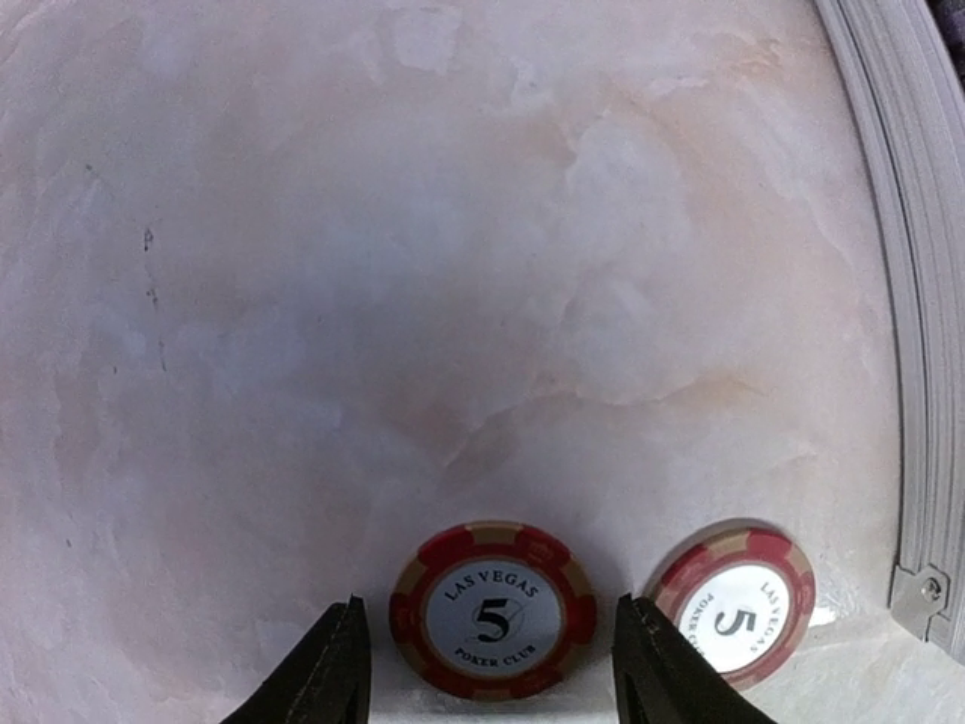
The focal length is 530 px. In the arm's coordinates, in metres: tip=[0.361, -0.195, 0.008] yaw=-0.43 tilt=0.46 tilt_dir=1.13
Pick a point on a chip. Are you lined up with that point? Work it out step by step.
Chip: at (493, 604)
Where the gripper would land: (490, 625)
Gap right in the picture ≈ 0.000 m
Gap up in the picture ≈ 0.004 m
Picture right, in the arm's axes = (cos(yaw), sin(yaw)) = (cos(-0.43), sin(-0.43)) = (0.909, -0.417)
Picture up, in the arm's axes = (-sin(yaw), cos(yaw)) = (0.417, 0.909)
Move = gap right × picture right + gap up × picture up = 0.000 × (0.909, -0.417) + 0.004 × (0.417, 0.909) = (0.002, 0.004) m
Goal = tip + move = (0.361, -0.195) + (0.002, 0.004) = (0.363, -0.191) m
Length of the move = √(0.002² + 0.004²) = 0.004 m
Lined up (within 0.02 m)? 0.004 < 0.02, so yes
